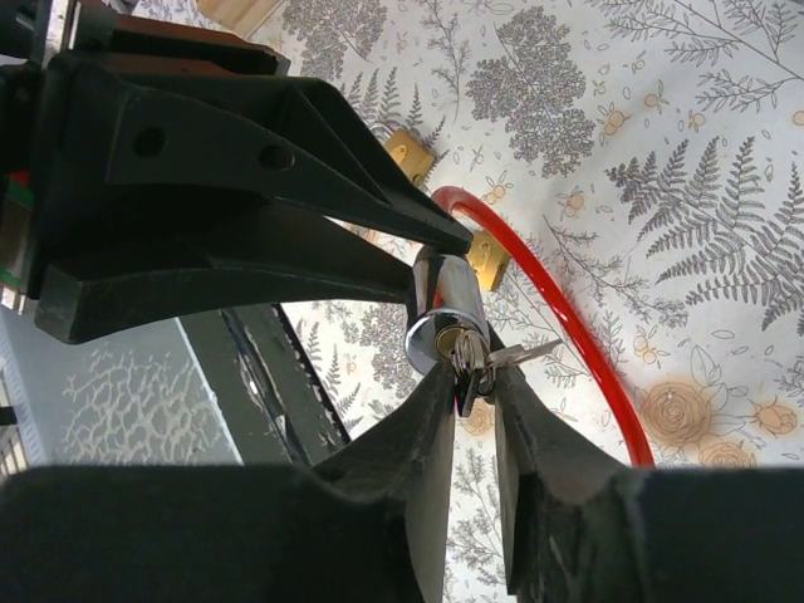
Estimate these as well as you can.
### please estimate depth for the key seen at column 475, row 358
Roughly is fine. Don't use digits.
six inches

